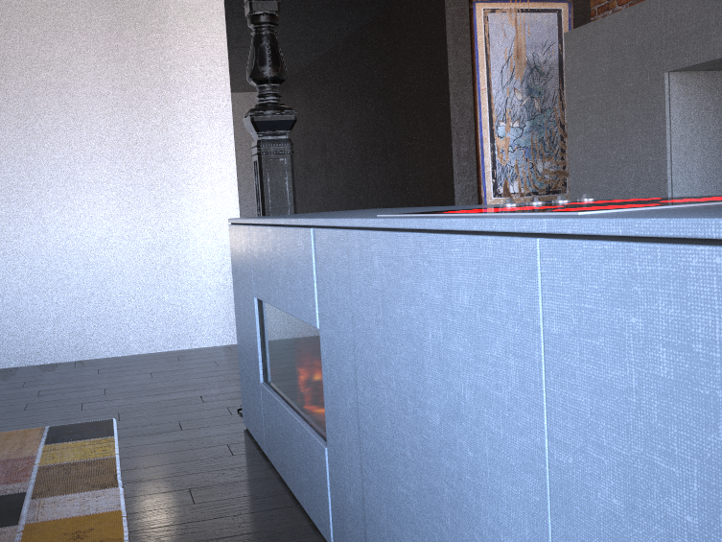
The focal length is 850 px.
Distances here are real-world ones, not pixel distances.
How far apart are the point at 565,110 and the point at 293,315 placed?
4281mm

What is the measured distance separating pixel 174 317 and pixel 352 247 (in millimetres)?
3871

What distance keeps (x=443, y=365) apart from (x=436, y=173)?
4.98 meters

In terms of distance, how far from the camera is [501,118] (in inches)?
234

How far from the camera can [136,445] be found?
10.6 feet

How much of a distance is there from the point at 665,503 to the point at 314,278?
133 centimetres

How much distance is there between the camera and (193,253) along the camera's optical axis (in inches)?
213

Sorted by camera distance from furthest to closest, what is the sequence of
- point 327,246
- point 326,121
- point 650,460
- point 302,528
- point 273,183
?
point 326,121 → point 273,183 → point 302,528 → point 327,246 → point 650,460

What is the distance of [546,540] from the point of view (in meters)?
1.04

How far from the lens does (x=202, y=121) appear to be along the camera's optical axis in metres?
5.38

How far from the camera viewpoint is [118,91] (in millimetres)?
5219

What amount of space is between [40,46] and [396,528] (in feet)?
14.5

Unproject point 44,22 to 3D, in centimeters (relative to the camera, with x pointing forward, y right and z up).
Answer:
(507, -190, 150)

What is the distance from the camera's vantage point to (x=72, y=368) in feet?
16.3

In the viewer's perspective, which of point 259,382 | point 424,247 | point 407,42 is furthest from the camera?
point 407,42

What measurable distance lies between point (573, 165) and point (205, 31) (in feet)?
7.99

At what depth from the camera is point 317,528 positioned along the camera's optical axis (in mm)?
2253

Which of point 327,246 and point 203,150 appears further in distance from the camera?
point 203,150

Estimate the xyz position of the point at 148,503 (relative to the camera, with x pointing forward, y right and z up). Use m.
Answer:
(2.57, -0.65, -0.71)

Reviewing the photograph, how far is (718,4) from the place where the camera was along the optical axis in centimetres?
394

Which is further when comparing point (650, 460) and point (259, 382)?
point (259, 382)

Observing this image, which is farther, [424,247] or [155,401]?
[155,401]

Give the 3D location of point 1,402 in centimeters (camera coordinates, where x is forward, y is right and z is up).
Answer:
(414, -178, -65)
